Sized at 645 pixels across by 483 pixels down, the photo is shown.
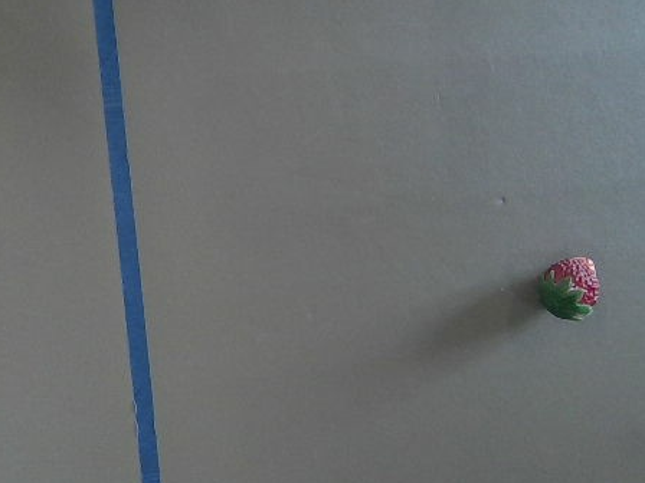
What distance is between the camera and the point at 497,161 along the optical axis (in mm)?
374

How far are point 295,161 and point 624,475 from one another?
26.6 cm

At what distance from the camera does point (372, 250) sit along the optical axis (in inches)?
14.36

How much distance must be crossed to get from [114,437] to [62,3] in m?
0.223

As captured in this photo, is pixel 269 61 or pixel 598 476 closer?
pixel 269 61

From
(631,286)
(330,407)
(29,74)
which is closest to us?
(29,74)

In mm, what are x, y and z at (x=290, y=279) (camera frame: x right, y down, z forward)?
(-17, 20, 357)

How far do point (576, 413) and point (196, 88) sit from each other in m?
0.280

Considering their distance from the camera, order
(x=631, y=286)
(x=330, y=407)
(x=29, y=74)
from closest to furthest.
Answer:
(x=29, y=74) < (x=330, y=407) < (x=631, y=286)

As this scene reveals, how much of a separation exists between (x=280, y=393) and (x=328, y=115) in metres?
0.151

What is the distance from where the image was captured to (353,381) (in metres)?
0.368

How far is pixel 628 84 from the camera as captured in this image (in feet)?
1.263

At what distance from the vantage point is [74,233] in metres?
0.335

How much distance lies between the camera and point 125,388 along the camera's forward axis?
345 millimetres

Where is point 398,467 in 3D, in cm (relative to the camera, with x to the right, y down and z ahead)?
(4.2, 12.7, 37.6)

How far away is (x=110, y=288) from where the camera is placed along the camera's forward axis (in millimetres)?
340

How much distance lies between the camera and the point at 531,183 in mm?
378

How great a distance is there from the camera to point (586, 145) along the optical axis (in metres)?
0.383

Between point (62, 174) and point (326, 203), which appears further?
point (326, 203)

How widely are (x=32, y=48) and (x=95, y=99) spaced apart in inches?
1.54

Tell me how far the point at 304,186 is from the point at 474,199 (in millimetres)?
94

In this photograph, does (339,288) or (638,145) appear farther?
(638,145)

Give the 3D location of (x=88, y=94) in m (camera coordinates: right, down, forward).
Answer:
(-0.118, -0.074, 0.332)
